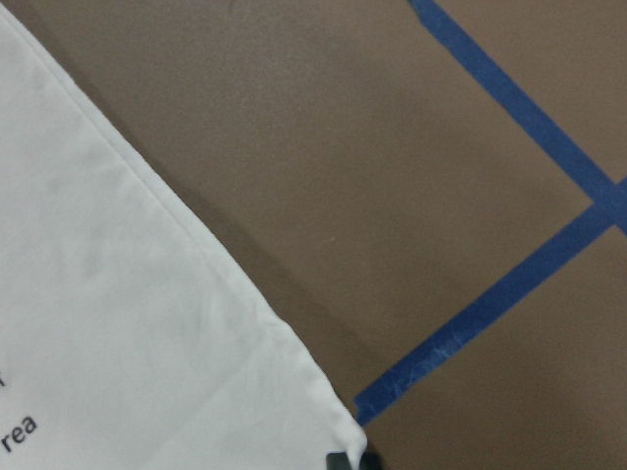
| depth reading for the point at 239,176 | 0.188 m |
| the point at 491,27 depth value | 0.180 m |
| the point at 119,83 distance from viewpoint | 0.202 m |
